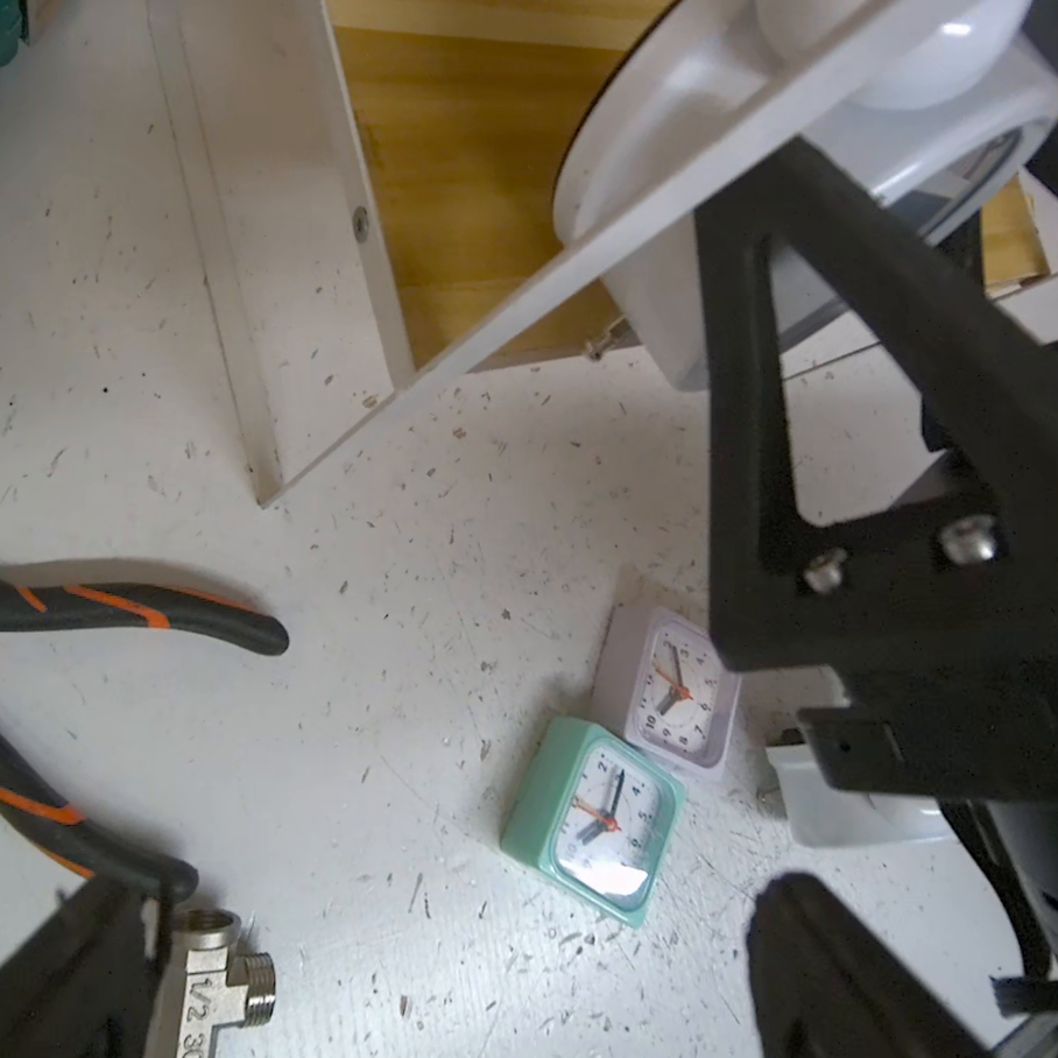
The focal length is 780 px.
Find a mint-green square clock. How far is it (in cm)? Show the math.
Pixel: (594, 815)
Endpoints: (524, 783), (664, 848)
Apparent size = √((664 − 524)² + (848 − 783)²) = 154 px
True size ≈ 6.5 cm
Depth = focal length × true size ÷ apparent size = 780 × 6.5 ÷ 154 = 32.9 cm
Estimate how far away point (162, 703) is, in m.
0.28
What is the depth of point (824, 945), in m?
0.08
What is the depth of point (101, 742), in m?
0.27
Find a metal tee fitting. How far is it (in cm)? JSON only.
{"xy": [214, 989], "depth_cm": 25.1}
